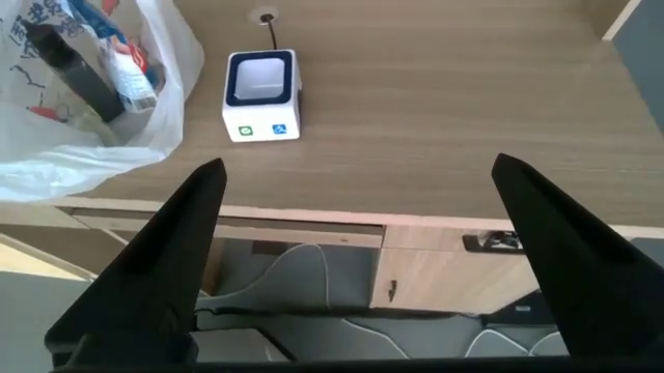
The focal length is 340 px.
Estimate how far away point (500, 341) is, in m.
0.972
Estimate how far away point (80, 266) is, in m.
0.900
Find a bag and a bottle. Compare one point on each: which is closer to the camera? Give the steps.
Bag: at (65, 151), depth: about 36.7 cm
Bottle: at (58, 55), depth: about 42.0 cm
Compare the depths: 36.7 < 42.0
Closer to the camera: bag
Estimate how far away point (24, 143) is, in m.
0.370
